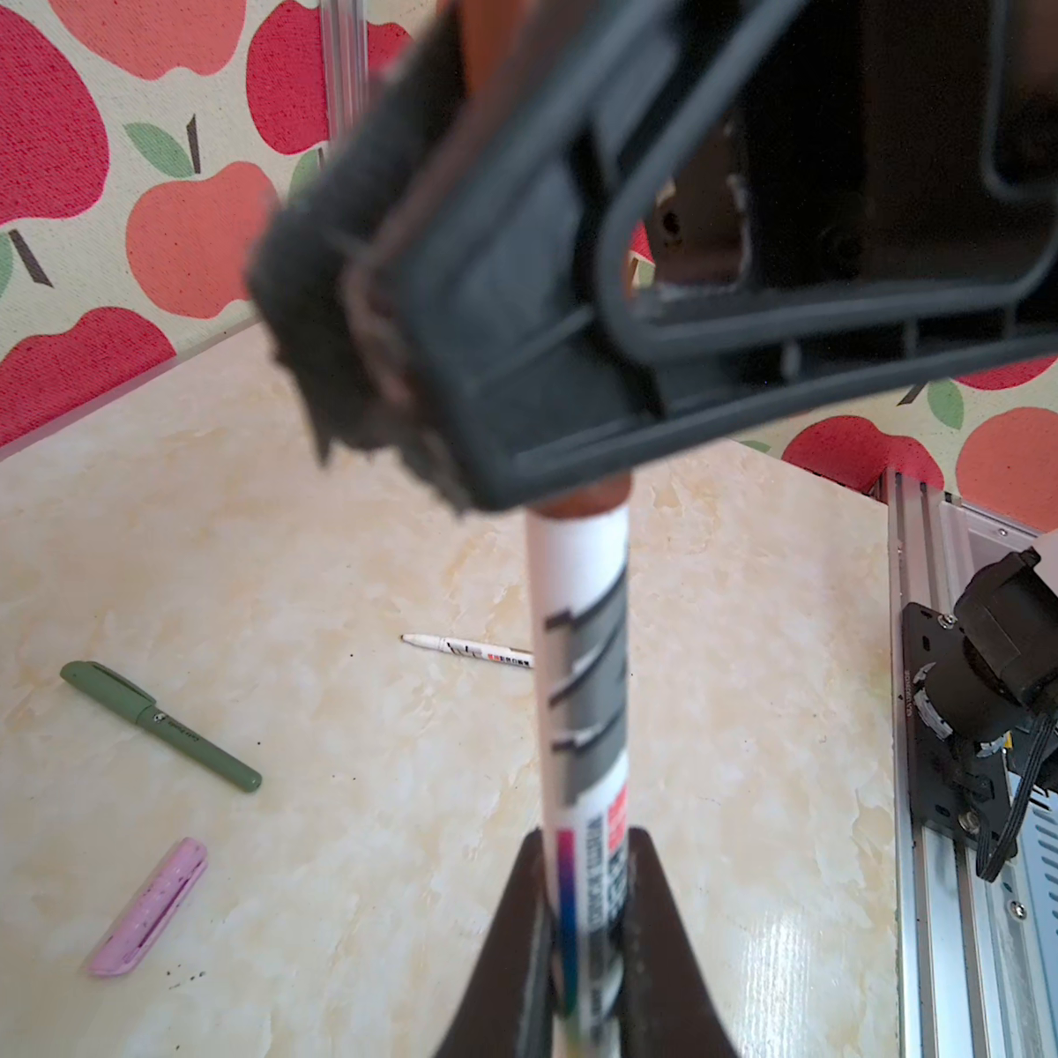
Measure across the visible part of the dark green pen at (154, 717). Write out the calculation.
Physical size: about 13.8 cm
Edge pixels: (69, 663), (259, 785)
Size in pixels = sqrt((259 - 69)^2 + (785 - 663)^2) = 226 px
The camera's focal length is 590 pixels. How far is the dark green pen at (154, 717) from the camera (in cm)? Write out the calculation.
Depth = focal length * physical size / size in pixels = 590 * 13.8 / 226 = 36.0 cm
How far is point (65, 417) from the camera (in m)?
0.516
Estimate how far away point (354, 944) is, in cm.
30.3
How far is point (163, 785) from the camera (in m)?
0.333
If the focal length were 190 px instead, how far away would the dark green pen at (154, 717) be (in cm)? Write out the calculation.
Depth = focal length * physical size / size in pixels = 190 * 13.8 / 226 = 11.6 cm
